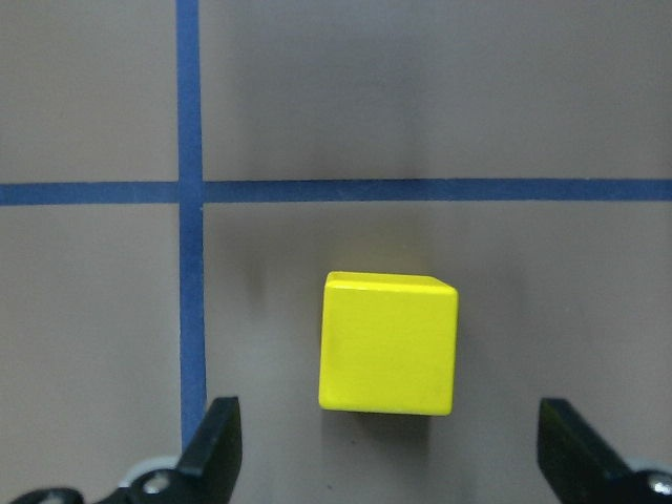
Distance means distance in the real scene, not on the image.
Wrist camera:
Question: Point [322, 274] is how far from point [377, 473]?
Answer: 9.7 centimetres

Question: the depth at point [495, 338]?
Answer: 22.7 centimetres

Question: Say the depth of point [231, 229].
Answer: 22.3 centimetres

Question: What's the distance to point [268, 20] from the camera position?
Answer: 21.8 centimetres

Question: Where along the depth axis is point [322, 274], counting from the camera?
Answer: 22.4 centimetres

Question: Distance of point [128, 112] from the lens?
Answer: 22.0 centimetres

